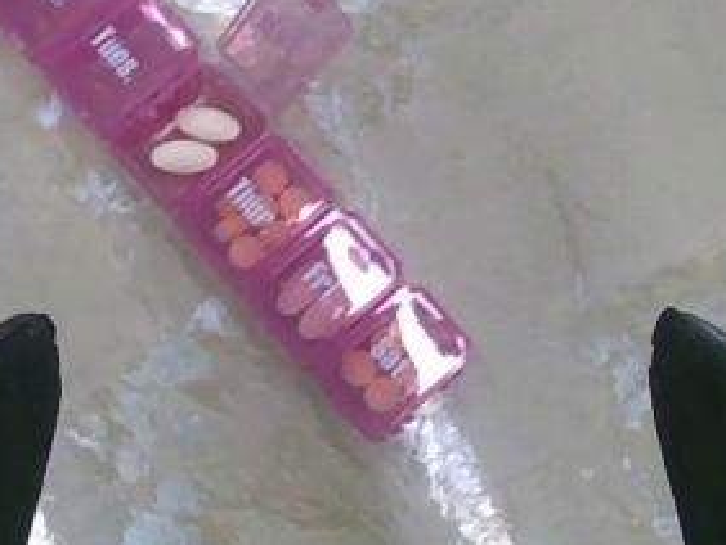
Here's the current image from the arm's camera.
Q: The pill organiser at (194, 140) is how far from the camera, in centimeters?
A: Depth: 29.4 cm.
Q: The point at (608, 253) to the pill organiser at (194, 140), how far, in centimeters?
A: It's about 13.1 cm.
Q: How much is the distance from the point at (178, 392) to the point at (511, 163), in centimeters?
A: I'd say 12.1 cm.
